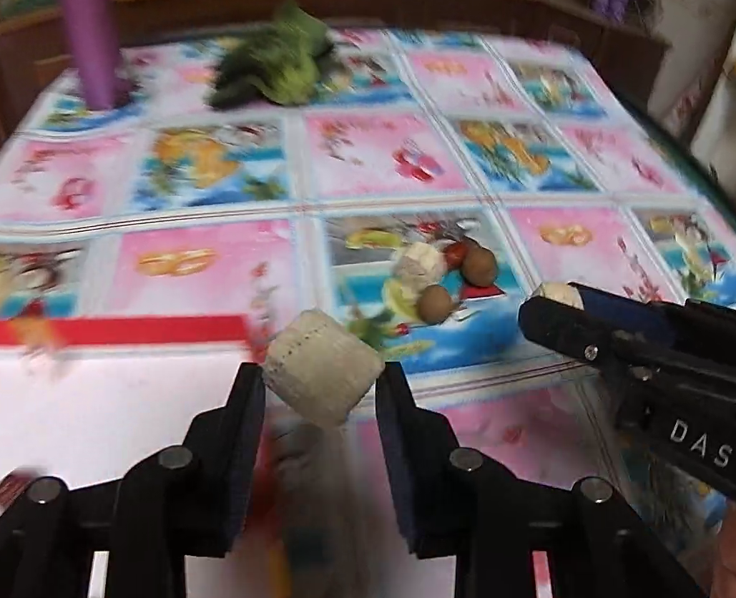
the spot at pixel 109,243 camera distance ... 11 in
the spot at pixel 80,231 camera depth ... 11 in
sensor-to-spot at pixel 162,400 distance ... 8 in
